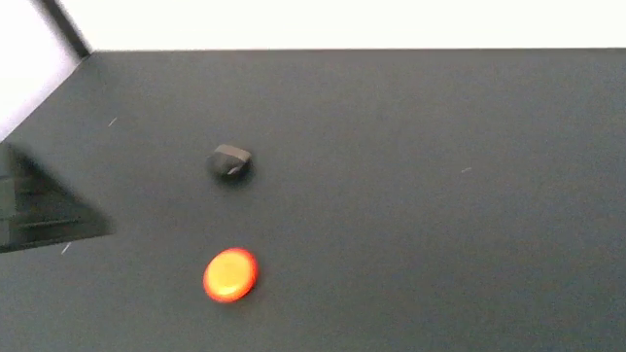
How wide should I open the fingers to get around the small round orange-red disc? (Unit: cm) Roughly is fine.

5

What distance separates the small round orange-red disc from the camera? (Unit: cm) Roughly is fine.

40

